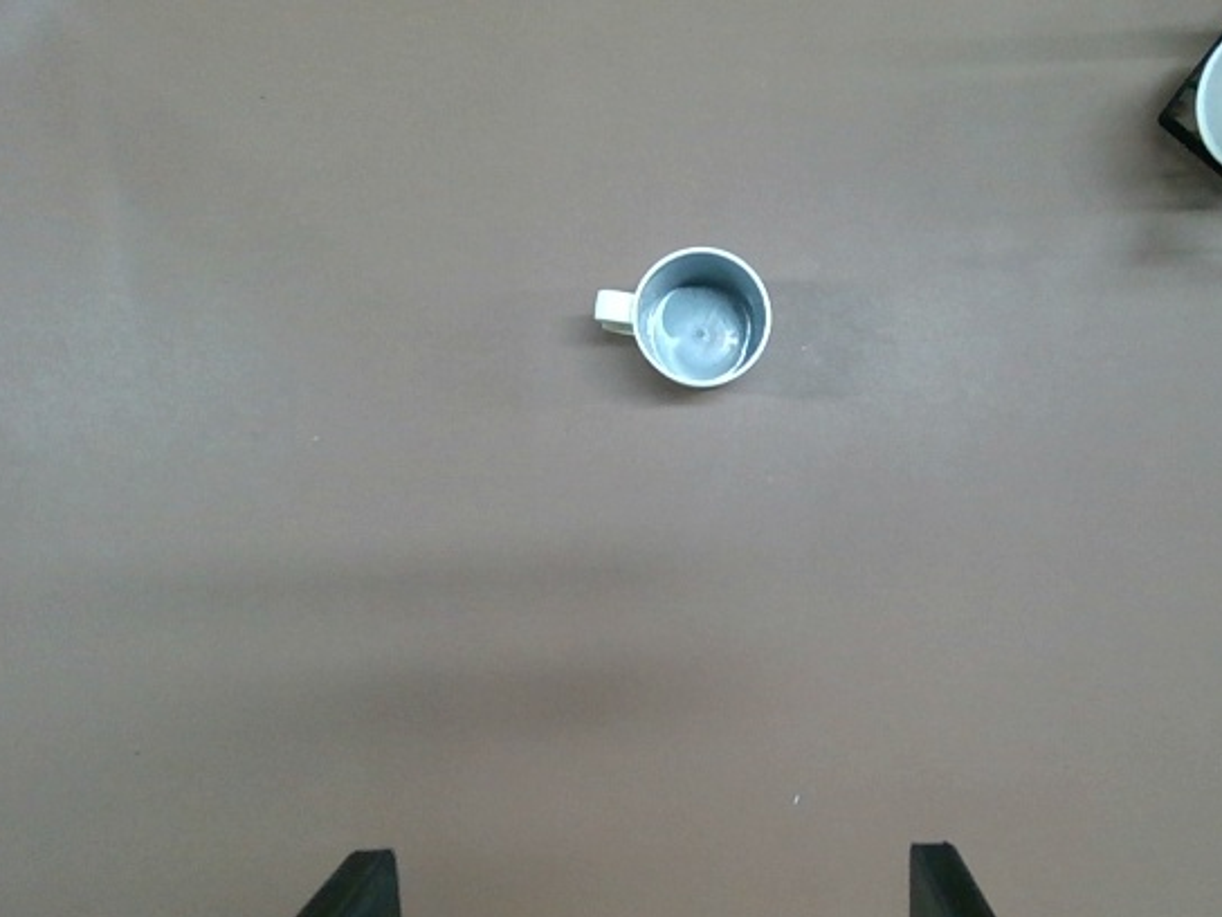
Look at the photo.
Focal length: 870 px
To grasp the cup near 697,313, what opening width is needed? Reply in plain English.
About 9.1 cm across.
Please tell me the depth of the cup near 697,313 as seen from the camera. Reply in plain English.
59.9 cm, roughly.
